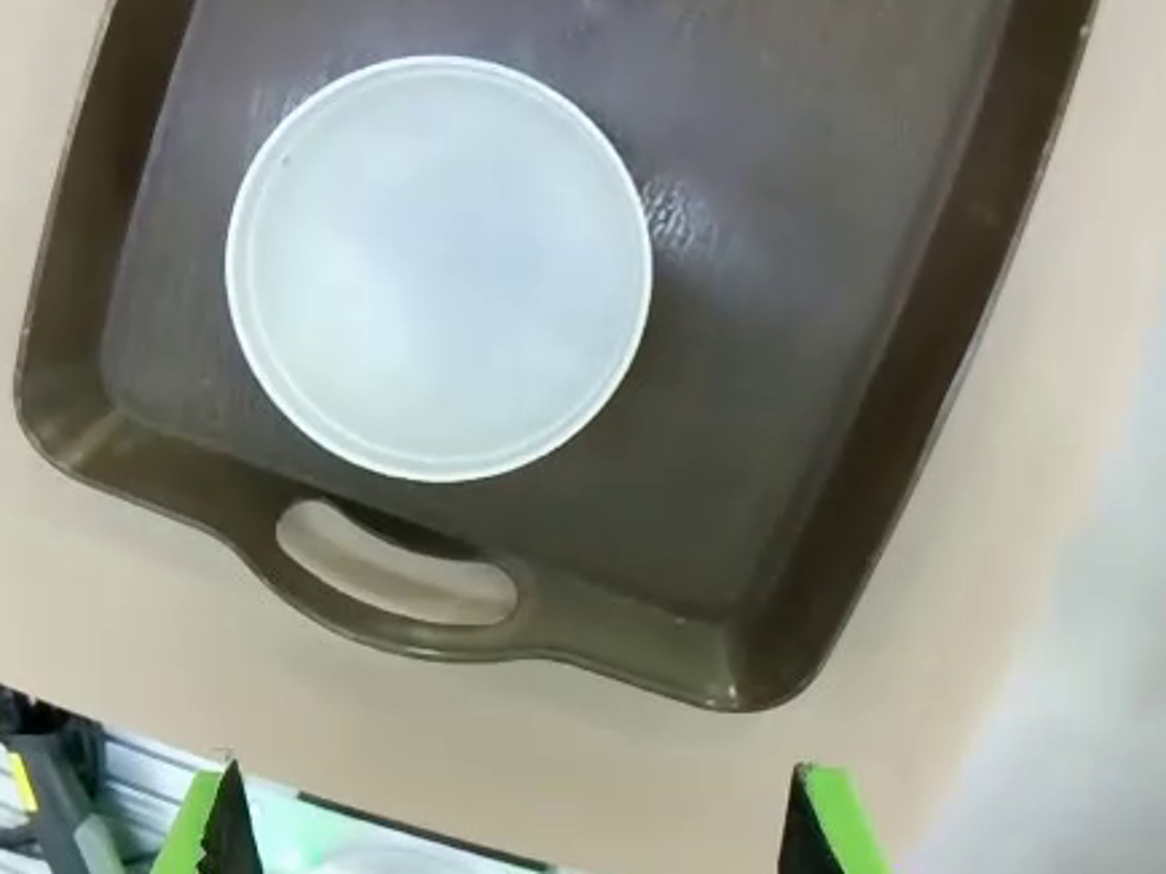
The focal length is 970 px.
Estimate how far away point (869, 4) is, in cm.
25.8
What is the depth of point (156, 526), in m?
0.34
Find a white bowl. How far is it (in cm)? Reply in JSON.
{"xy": [443, 264], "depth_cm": 29.2}
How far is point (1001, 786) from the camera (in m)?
1.39
